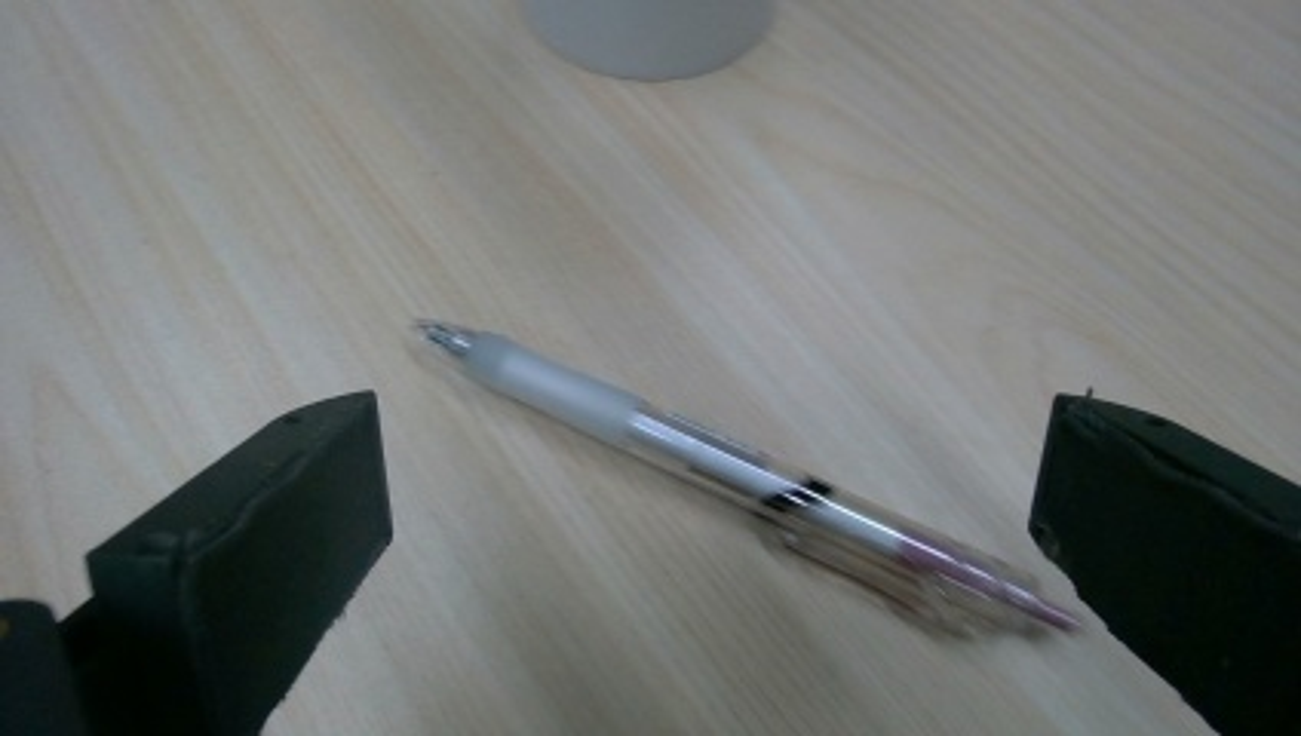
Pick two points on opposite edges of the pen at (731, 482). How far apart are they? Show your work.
Actual span ≈ 14.3 cm
Opposite edges: (425, 338), (1036, 626)
Apparent span = √((1036 - 425)² + (626 - 338)²) = 675 px
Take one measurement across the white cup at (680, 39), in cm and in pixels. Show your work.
Actual span ≈ 6.5 cm
Opposite edges: (541, 39), (759, 39)
Apparent span = 759 - 541 = 218 px
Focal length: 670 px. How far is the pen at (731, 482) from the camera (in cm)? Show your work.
Depth = focal length · actual span / apparent span = 670 · 14.3 / 675 = 14.2 cm
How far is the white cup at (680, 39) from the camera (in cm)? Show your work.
Depth = focal length · actual span / apparent span = 670 · 6.5 / 218 = 20.0 cm
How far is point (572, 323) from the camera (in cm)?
15.8
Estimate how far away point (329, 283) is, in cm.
15.9
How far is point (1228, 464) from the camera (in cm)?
6.5
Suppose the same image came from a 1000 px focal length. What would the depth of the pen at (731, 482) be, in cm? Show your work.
Depth = focal length · actual span / apparent span = 1000 · 14.3 / 675 = 21.2 cm
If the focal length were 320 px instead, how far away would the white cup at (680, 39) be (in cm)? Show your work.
Depth = focal length · actual span / apparent span = 320 · 6.5 / 218 = 9.5 cm
